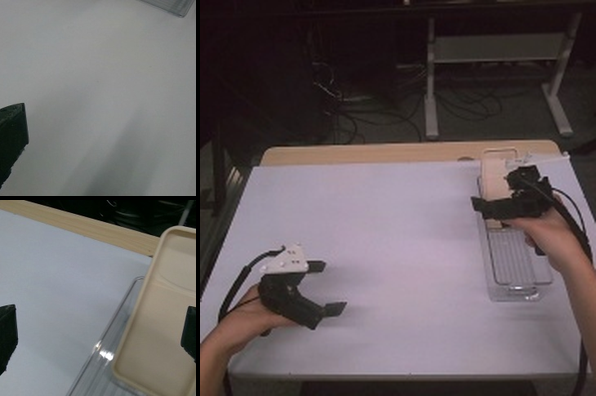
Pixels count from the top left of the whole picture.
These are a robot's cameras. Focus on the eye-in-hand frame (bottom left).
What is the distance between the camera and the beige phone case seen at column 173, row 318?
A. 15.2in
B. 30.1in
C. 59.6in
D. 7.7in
D
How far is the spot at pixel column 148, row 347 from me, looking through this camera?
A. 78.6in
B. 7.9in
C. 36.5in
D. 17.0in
B
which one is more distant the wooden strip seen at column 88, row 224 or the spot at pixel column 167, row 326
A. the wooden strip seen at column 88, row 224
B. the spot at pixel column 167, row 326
A
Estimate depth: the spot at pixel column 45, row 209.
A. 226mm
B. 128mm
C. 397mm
C
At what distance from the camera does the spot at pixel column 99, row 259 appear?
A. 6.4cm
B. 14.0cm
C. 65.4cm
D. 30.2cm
D
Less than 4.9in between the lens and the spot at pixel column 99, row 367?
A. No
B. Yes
A
